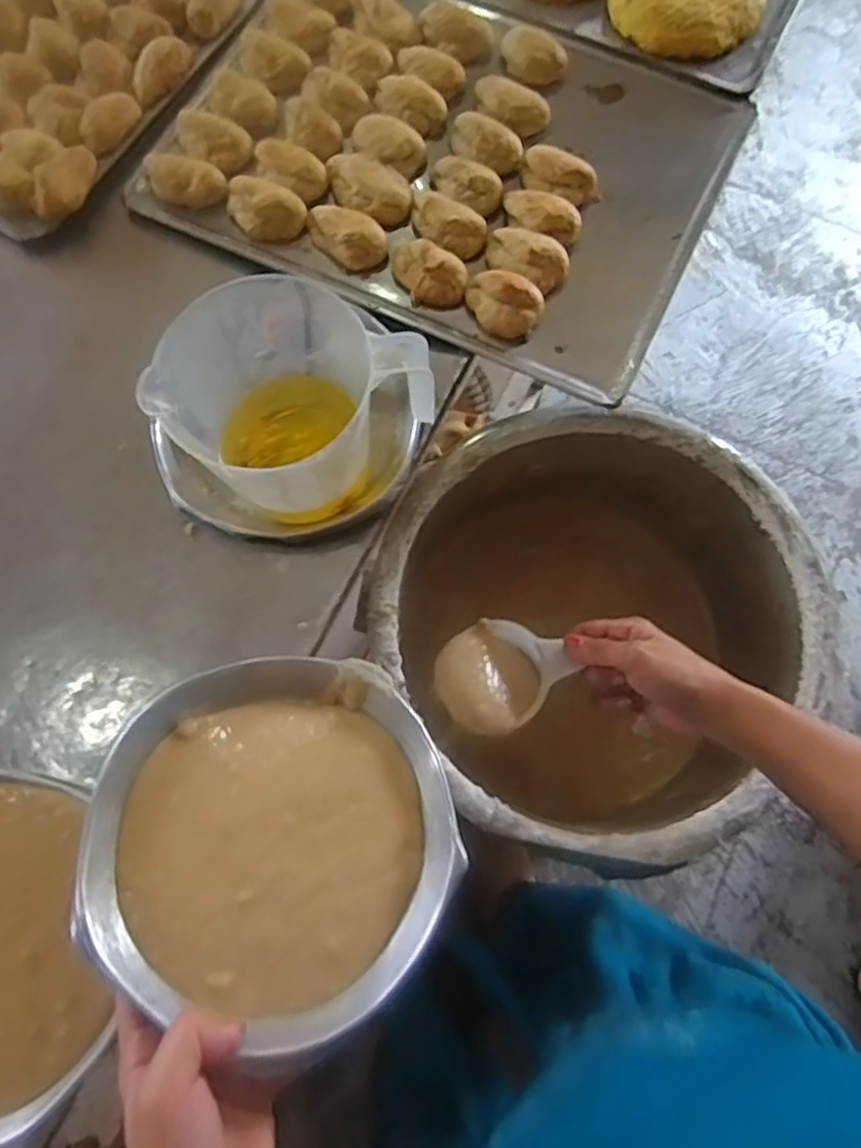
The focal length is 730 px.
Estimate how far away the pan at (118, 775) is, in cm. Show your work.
Edge pixels: (273, 656), (273, 1079)
Actual span ≈ 24.2 cm
Span in pixels = 1079 − 656 = 423 px
Depth = focal length × actual span / span in pixels = 730 × 24.2 / 423 = 41.8 cm
